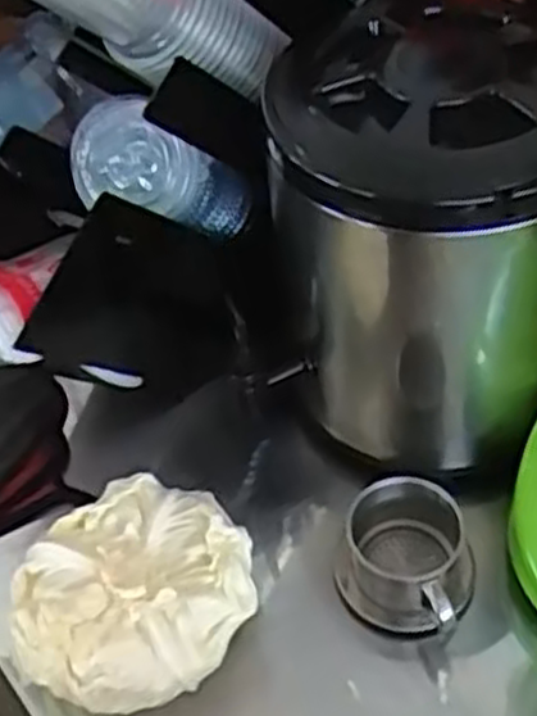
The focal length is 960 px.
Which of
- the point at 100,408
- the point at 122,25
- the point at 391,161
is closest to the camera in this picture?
the point at 391,161

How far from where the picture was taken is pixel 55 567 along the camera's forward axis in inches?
23.92

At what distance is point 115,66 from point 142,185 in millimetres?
87

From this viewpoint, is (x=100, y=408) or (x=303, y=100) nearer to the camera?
(x=303, y=100)

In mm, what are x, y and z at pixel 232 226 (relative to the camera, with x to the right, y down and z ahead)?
(-27, -98, 713)

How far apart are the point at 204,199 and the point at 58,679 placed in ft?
1.060

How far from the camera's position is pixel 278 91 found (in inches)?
24.13

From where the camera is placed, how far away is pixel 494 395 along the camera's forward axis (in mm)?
674

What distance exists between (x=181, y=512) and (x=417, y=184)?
0.863 feet

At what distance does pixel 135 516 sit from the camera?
2.065 feet

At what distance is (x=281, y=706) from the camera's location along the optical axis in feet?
2.047

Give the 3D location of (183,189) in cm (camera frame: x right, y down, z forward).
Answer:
(-5.9, -11.7, 66.1)

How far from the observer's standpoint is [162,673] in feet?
1.894

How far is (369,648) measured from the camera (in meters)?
0.645

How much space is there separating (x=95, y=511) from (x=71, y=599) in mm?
62

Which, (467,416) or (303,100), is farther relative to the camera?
(467,416)

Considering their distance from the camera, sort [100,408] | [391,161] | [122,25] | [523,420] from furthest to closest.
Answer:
[100,408] > [523,420] > [122,25] > [391,161]

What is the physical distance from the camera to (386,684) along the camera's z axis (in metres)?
0.624

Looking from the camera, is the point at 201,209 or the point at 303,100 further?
the point at 201,209

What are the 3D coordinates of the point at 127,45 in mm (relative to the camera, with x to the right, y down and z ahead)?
(-90, -200, 604)

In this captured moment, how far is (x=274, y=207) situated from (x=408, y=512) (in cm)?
22.5

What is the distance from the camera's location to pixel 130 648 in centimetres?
57.8

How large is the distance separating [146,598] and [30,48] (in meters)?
0.568
